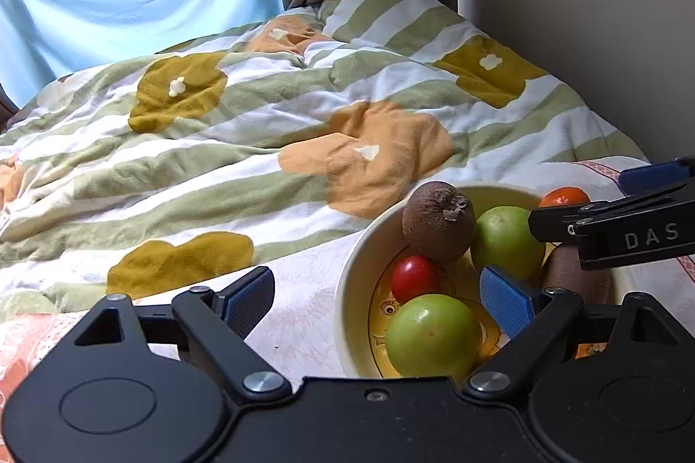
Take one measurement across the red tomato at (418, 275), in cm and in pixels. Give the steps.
Physical size ≈ 3.3 cm
Endpoints: (390, 285), (440, 269)
Size in pixels = √((440 - 390)² + (285 - 269)²) = 52 px
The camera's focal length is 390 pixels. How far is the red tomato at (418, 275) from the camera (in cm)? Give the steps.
Depth = focal length × physical size / size in pixels = 390 × 3.3 / 52 = 24.8 cm
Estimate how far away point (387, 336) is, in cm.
19.6
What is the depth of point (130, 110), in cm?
73.0
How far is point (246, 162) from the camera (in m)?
0.605
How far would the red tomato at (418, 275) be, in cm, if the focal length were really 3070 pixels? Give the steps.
Depth = focal length × physical size / size in pixels = 3070 × 3.3 / 52 = 194.8 cm
